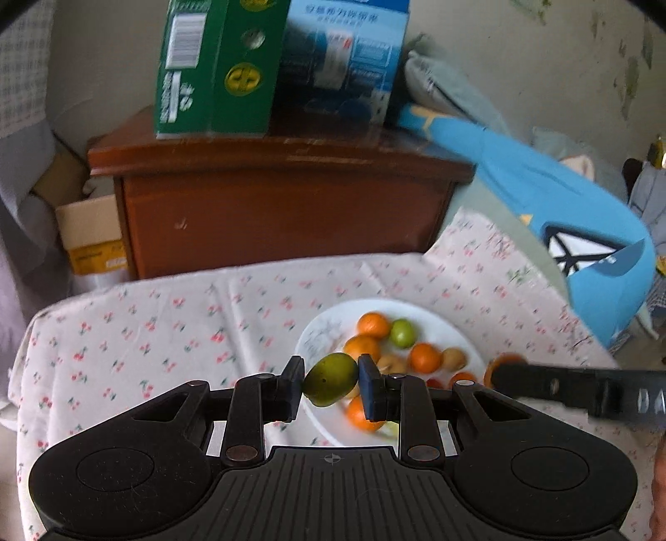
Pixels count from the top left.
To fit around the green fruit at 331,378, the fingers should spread 2.8 cm.
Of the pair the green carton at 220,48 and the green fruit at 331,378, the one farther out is the green carton.
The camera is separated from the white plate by 31.4 cm.
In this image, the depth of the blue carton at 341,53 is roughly 43.3 cm.
